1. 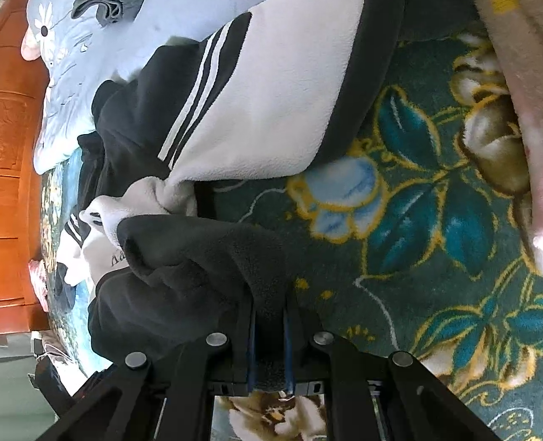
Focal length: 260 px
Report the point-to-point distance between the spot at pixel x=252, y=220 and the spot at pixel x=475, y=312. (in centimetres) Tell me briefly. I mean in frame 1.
16.7 centimeters
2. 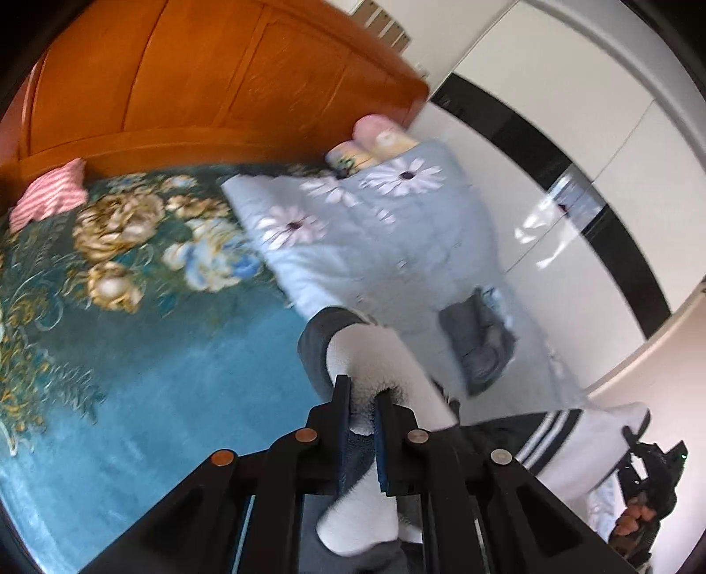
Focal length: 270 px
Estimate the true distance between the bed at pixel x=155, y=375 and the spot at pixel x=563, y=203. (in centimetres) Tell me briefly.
About 171.2 centimeters apart.
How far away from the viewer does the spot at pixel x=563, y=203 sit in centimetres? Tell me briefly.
Roughly 106.5 centimeters.
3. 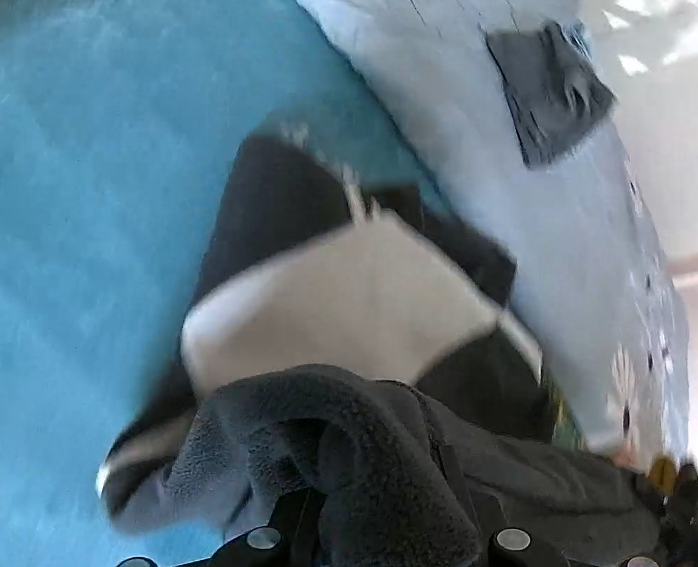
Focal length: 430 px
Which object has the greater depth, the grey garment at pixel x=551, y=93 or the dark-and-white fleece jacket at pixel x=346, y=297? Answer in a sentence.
The farther one is the grey garment.
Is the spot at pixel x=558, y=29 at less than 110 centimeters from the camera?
yep
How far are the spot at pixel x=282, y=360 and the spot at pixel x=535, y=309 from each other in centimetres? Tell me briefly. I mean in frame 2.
roughly 147.9 centimeters
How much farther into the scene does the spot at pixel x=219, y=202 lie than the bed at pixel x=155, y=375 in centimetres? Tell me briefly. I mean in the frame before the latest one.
About 25.1 centimeters further away.
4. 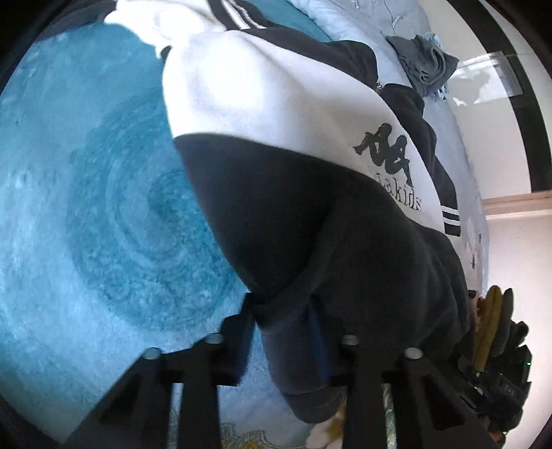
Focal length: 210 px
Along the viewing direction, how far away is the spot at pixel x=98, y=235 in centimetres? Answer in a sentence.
It's roughly 12.2 centimeters from the lens.
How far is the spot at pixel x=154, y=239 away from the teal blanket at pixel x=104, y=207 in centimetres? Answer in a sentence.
That's roughly 5.3 centimeters.
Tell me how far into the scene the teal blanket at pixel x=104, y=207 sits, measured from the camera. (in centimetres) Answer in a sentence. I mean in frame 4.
That's 12.4 centimeters.
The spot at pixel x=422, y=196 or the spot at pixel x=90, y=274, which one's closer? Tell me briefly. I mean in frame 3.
Going with the spot at pixel x=90, y=274.
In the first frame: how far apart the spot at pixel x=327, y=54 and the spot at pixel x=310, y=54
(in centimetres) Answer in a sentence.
They're about 1.0 centimeters apart.
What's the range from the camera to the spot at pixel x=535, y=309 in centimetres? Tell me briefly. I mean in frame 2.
132.2 centimeters from the camera.
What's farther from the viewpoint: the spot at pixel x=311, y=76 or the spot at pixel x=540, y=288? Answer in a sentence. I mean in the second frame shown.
The spot at pixel x=540, y=288 sits farther back.
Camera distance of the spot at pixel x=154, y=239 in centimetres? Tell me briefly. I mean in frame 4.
Looks like 14.4 centimeters.
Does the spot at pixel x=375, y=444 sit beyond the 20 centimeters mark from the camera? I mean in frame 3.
nope
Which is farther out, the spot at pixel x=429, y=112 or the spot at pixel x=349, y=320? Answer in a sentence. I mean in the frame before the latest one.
The spot at pixel x=429, y=112 is the farther one.
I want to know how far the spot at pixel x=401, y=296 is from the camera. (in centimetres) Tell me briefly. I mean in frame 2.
Close to 57.9 centimeters.
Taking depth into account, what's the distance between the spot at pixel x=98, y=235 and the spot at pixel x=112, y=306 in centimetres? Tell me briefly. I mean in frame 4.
Best guess: 5.7 centimeters.
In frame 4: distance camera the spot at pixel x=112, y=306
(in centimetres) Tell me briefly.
12.4 centimeters or so.
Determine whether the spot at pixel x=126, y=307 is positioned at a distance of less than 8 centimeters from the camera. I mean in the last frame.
nope
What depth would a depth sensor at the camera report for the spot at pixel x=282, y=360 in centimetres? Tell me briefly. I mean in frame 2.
Maybe 39.6 centimeters.
